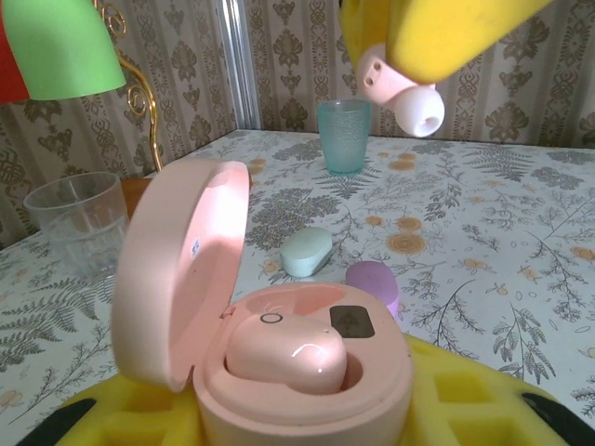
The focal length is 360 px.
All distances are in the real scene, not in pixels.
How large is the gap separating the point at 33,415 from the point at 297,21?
2.387ft

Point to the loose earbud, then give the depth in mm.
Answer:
(403,95), 91 mm

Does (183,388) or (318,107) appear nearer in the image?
(183,388)

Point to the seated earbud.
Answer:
[288, 353]

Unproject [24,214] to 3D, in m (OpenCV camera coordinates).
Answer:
(-0.362, -0.012, 0.469)

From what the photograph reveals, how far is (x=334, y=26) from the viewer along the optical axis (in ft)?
2.243

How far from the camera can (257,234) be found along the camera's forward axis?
0.417 metres

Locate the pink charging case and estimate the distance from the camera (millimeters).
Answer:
[305, 416], 49 millimeters

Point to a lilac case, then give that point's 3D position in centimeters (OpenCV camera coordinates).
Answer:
[374, 282], at (5.8, 4.6, 28.8)

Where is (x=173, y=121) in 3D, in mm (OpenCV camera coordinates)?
(-239, -192, 677)

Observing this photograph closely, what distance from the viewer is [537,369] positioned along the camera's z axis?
238 mm

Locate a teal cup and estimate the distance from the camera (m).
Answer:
[343,135], 0.505 m

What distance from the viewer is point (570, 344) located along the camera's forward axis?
0.828 feet

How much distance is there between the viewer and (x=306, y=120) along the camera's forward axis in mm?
806

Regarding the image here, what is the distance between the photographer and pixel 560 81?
0.575 m

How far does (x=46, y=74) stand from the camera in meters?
0.301

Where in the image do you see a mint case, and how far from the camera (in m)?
[307,251], 0.336 m

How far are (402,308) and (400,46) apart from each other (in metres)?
0.249

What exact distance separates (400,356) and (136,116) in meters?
0.646

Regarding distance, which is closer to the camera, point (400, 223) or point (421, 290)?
point (421, 290)

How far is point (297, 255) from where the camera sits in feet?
1.091

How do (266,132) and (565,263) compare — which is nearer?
(565,263)

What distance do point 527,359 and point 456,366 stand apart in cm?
22.4
